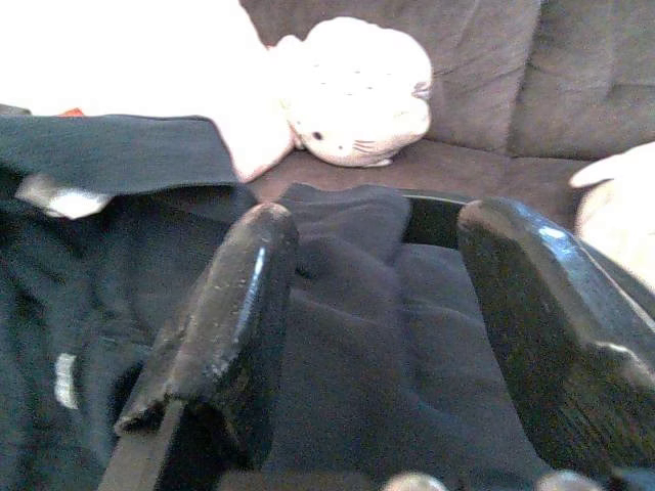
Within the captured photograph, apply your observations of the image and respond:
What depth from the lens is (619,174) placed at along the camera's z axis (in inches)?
20.46

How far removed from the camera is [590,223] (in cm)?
51.4

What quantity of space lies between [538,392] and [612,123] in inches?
31.11

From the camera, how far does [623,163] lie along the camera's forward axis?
1.744ft

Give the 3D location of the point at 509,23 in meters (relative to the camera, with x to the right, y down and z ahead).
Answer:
(0.324, -0.390, 0.744)

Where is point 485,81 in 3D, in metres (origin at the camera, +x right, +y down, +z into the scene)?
(0.295, -0.298, 0.779)

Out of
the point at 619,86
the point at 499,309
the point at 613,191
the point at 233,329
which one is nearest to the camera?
the point at 233,329

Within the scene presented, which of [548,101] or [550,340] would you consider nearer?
[550,340]

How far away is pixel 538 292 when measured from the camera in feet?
0.221

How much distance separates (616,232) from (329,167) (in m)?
0.483

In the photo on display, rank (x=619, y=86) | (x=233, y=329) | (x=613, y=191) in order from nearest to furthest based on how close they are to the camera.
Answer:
(x=233, y=329) → (x=613, y=191) → (x=619, y=86)

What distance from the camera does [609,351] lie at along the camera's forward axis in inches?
2.18

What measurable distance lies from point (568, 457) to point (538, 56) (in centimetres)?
83.2

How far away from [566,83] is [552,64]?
42 millimetres

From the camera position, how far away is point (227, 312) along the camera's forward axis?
0.062m

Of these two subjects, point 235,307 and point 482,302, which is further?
point 482,302

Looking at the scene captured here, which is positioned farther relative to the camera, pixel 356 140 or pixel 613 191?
pixel 356 140

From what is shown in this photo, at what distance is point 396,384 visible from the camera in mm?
107

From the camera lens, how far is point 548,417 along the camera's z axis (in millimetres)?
68

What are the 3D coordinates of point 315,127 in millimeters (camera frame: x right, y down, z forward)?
(-23, -206, 761)

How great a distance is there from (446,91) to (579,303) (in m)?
0.834

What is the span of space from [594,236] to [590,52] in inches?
14.88

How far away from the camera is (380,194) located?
235 millimetres
